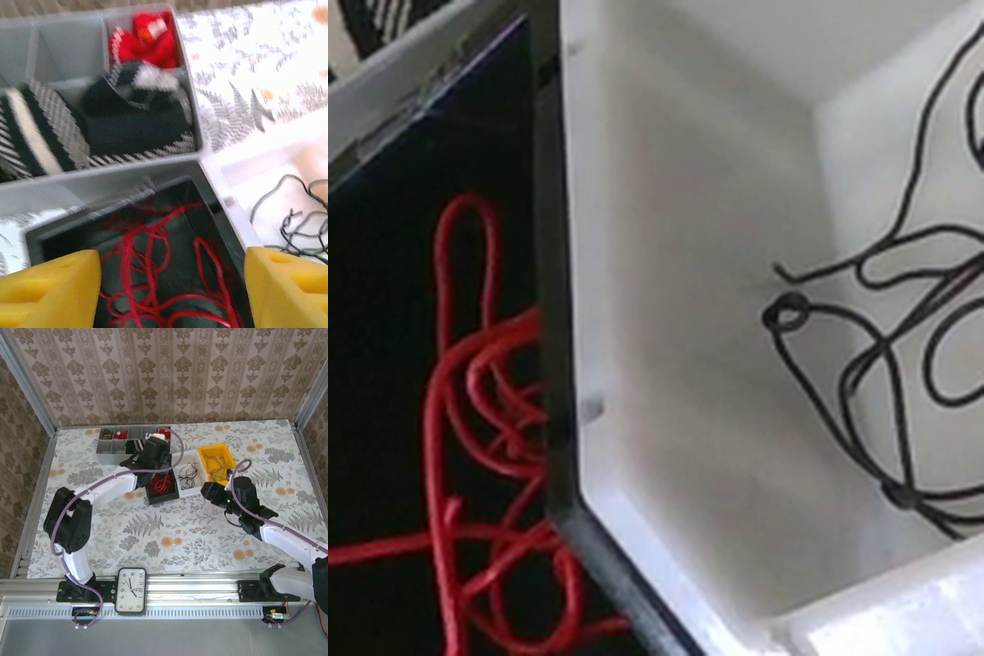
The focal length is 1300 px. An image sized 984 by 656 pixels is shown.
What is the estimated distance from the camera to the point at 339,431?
34.8 centimetres

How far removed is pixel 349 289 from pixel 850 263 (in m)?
0.145

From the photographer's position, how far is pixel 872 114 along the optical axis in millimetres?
312

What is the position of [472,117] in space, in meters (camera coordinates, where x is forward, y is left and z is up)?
(0.317, 0.044, 0.050)

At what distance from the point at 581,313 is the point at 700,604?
0.060 meters

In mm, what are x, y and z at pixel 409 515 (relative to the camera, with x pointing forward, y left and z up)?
(346, 66, -51)

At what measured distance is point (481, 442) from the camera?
12.88 inches

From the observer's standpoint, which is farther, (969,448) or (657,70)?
(657,70)

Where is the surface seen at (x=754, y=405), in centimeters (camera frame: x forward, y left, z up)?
(25.9, -2.0, -1.6)

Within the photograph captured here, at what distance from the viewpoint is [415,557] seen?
0.327 meters

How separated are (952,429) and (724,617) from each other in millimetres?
72

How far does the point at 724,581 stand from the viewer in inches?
8.89

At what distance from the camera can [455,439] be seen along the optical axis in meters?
0.330

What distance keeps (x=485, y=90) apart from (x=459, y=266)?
0.054m

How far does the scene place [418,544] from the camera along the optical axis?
307mm

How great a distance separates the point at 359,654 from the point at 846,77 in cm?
18.3

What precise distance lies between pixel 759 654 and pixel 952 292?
0.318 ft

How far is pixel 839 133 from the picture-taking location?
31.7cm

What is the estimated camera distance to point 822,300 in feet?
0.997
